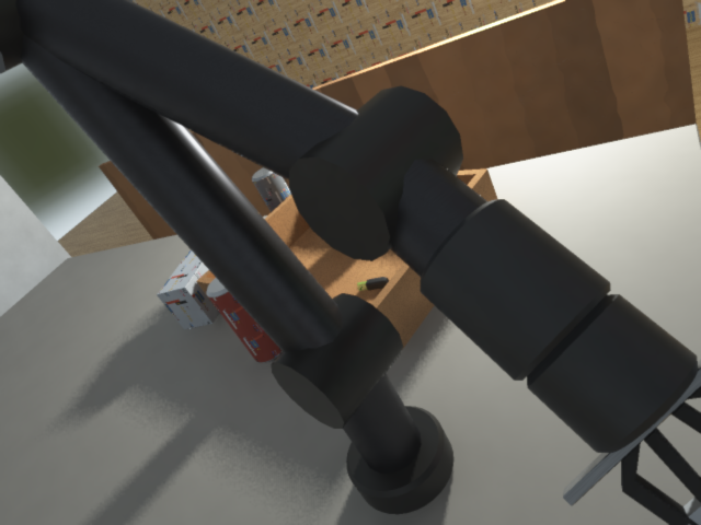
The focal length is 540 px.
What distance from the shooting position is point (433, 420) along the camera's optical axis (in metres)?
0.508

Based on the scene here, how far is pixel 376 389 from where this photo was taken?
0.439 m

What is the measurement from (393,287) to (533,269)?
1.244 feet

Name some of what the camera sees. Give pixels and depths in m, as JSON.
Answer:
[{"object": "plug", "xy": [372, 283], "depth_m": 0.774}]

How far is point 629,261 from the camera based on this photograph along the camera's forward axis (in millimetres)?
612

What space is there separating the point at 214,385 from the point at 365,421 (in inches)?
15.25

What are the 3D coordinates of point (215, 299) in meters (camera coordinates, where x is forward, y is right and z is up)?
(0.697, -0.175, -0.048)

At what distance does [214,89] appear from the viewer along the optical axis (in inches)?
12.64

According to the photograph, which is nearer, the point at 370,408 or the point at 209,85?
the point at 209,85

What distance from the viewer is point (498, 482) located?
1.538ft

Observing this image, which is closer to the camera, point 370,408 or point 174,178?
point 174,178

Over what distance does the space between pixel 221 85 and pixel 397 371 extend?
412 mm

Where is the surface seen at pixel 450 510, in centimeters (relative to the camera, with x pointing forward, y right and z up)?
(46.8, 8.7, -21.6)

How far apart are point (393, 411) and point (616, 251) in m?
0.358

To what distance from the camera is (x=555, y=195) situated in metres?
0.781

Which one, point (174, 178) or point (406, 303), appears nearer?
point (174, 178)

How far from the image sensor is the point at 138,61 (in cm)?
32.9

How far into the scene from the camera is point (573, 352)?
251 millimetres
